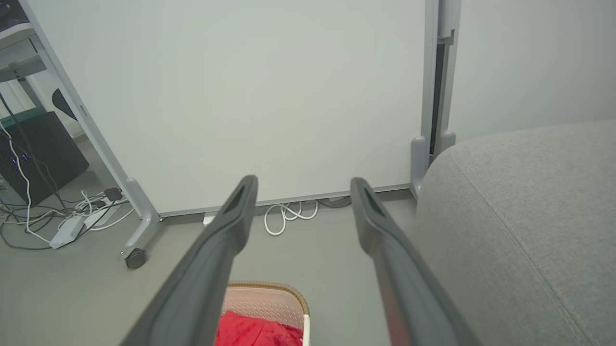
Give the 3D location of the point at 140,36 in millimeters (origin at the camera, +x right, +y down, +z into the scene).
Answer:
(-413, -335, 568)

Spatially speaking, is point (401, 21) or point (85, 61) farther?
point (85, 61)

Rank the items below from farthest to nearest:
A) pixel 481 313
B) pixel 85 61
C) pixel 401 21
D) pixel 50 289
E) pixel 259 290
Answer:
pixel 50 289 > pixel 85 61 > pixel 401 21 > pixel 259 290 > pixel 481 313

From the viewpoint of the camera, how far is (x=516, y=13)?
0.501 metres

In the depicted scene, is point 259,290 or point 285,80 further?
point 285,80

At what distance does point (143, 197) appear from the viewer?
836mm

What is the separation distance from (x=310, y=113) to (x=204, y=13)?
0.343m

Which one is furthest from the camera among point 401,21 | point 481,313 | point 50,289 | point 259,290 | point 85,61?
point 50,289

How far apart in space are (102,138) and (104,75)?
215mm

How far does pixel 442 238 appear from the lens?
354mm

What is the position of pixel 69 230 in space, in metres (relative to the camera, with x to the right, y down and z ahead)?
(-1.023, 0.256, 0.970)

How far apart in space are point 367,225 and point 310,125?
60.3cm

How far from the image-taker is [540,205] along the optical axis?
9.54 inches

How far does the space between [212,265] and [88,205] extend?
150.4cm

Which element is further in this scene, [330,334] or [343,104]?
[343,104]

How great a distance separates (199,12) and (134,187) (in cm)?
61.8

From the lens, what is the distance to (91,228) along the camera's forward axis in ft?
3.336

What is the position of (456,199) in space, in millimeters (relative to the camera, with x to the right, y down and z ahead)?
(215, 41, 333)

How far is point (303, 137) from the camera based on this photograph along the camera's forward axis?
0.686 metres

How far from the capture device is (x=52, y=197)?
133.0 cm

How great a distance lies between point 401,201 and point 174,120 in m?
0.763

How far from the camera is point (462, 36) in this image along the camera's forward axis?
21.10 inches

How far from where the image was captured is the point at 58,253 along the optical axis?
0.904 m
